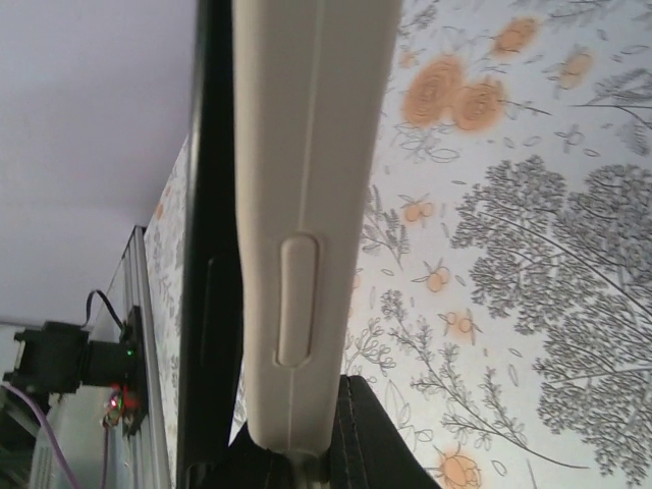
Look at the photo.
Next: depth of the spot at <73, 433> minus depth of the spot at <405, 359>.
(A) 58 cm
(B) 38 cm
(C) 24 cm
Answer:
A
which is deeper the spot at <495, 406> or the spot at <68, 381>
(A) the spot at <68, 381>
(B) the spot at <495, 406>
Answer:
A
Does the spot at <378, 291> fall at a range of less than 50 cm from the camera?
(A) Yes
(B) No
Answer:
A
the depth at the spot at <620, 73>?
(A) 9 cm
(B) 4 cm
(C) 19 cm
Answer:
C
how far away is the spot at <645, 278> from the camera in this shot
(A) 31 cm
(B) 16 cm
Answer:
B
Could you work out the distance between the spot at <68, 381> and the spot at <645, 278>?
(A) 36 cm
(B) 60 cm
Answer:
B
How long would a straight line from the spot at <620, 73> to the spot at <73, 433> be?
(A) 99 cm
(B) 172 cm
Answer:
A
